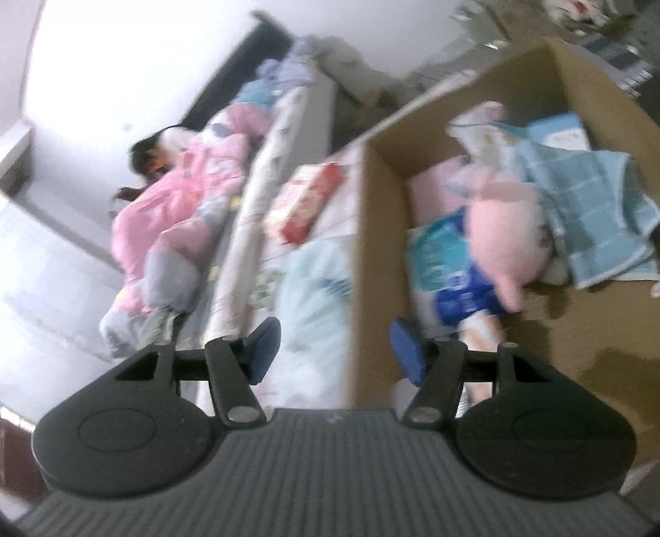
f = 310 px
[INFO] straight-line distance pixel (580, 123) to pixel (558, 86) (cm): 6.1
[INFO] straight-line distance pixel (525, 267) to the blue-printed packet at (454, 281) (cm): 8.3
[INFO] direct distance pixel (449, 33)–pixel (280, 122) (cm): 120.5
